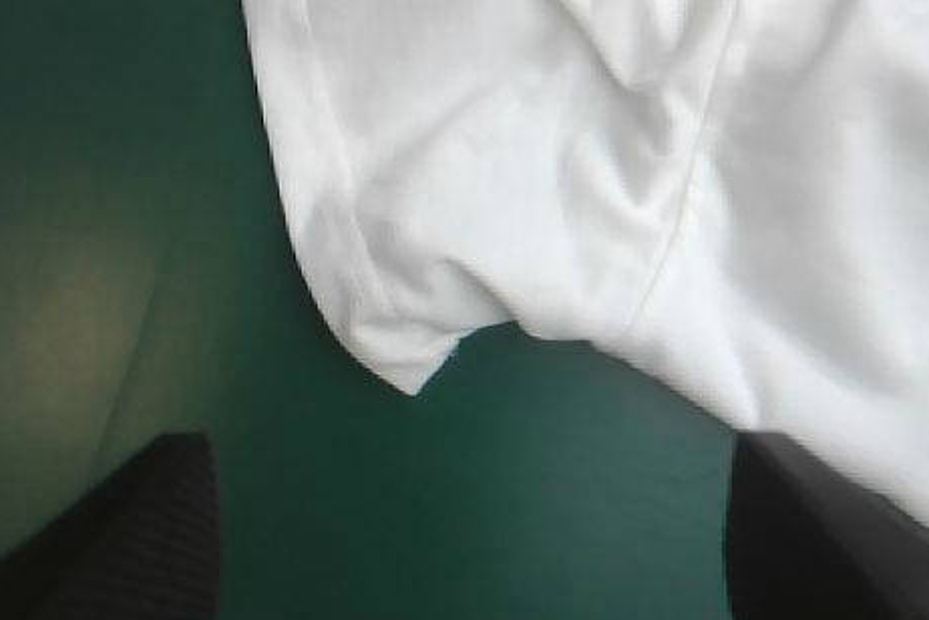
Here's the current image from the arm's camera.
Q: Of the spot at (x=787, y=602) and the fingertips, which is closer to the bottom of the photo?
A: The spot at (x=787, y=602)
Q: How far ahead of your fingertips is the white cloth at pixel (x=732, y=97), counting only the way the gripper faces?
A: 19.2 centimeters
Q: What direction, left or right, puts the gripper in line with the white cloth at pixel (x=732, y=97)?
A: Right
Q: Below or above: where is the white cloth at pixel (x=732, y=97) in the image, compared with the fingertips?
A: Above
